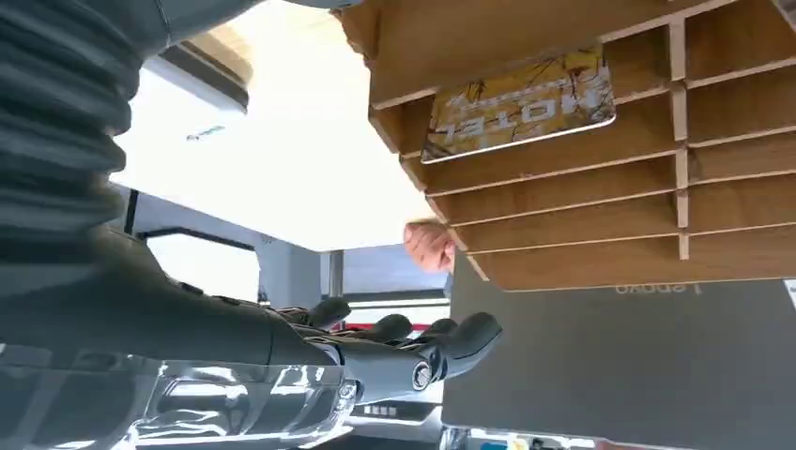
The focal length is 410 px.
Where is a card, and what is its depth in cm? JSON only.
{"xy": [518, 112], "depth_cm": 11.2}
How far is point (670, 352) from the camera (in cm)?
31.4
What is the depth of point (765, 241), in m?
0.175
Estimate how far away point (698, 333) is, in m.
0.313
